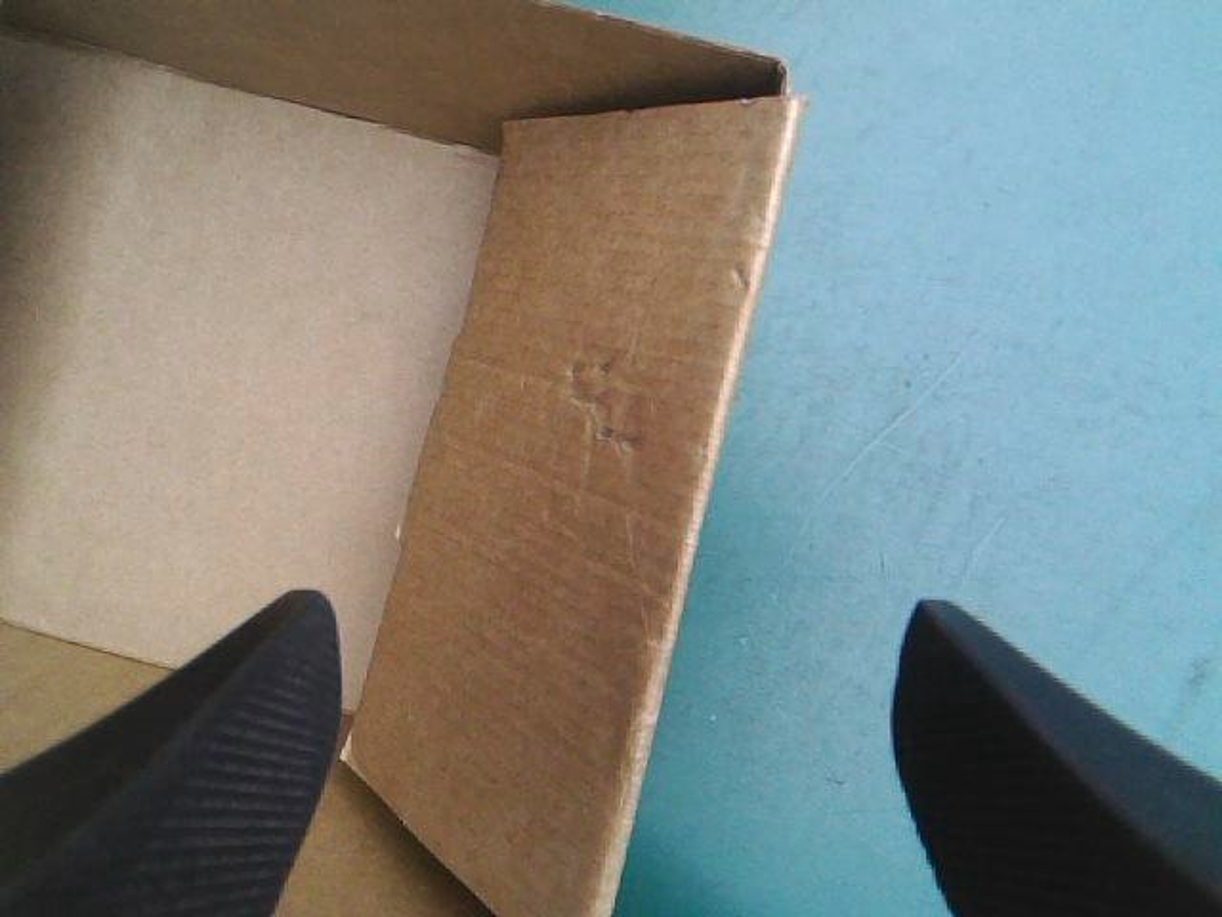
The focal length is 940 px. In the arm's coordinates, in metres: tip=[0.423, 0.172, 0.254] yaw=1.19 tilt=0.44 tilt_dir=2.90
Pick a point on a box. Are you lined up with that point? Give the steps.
Box: pixel (346, 258)
Going straight down, the gripper lands at: (645, 561)
Error right in the picture ≈ -0.092 m
Error up in the picture ≈ 0.090 m
Picture right, in the arm's axes = (cos(yaw), sin(yaw)) = (cos(1.19), sin(1.19)) = (0.372, 0.928)
Picture up, in the arm's axes = (-sin(yaw), cos(yaw)) = (-0.928, 0.372)
Move = error right * picture right + error up * picture up = -0.092 * (0.372, 0.928) + 0.090 * (-0.928, 0.372) = (-0.118, -0.052) m
Goal = tip + move = (0.423, 0.172) + (-0.118, -0.052) = (0.305, 0.120) m
Distance to move = sqrt((-0.118)^2 + (-0.052)^2) = 0.129 m
Lined up (within 0.02 m)? 0.129 >= 0.02, so no
